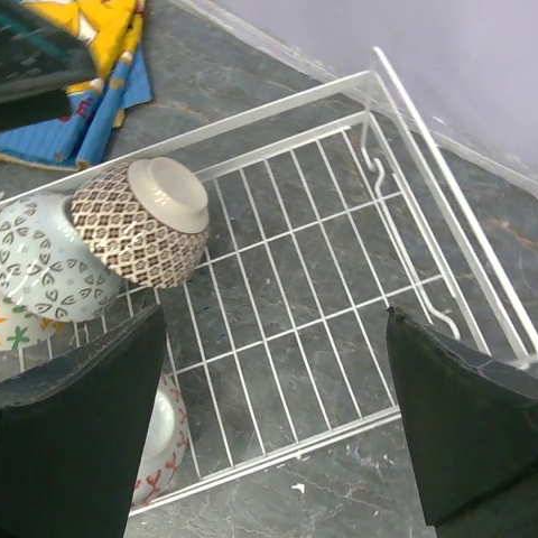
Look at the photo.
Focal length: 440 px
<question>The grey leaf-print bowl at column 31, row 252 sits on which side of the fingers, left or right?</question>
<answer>My answer: left.</answer>
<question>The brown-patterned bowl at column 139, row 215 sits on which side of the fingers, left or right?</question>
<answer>My answer: left.</answer>
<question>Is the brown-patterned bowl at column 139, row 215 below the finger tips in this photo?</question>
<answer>No.</answer>
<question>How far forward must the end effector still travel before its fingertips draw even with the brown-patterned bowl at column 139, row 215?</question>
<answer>Around 14.7 centimeters to go.</answer>
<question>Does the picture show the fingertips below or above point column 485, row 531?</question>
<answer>The fingertips appear above point column 485, row 531 in the picture.</answer>
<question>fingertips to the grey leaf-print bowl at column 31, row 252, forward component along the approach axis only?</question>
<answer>Looks like 12.2 centimeters.</answer>
